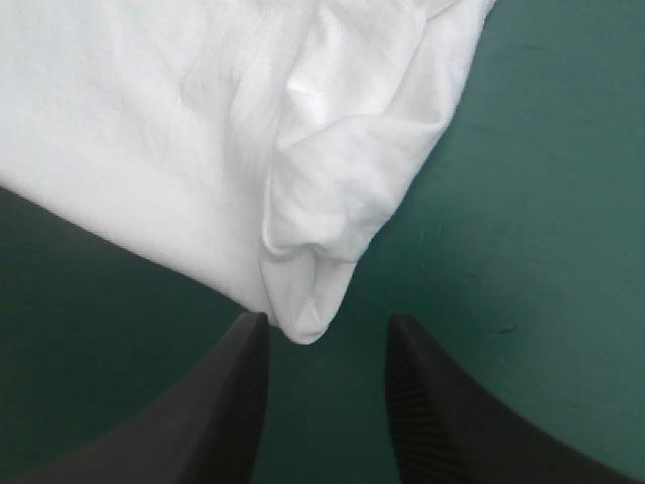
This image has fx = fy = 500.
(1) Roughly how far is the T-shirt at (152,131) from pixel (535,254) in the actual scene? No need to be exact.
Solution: 15 cm
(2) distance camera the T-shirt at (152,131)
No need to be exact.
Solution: 20 cm
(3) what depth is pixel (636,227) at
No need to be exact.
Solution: 17 cm
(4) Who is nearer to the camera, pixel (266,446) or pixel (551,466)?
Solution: pixel (551,466)
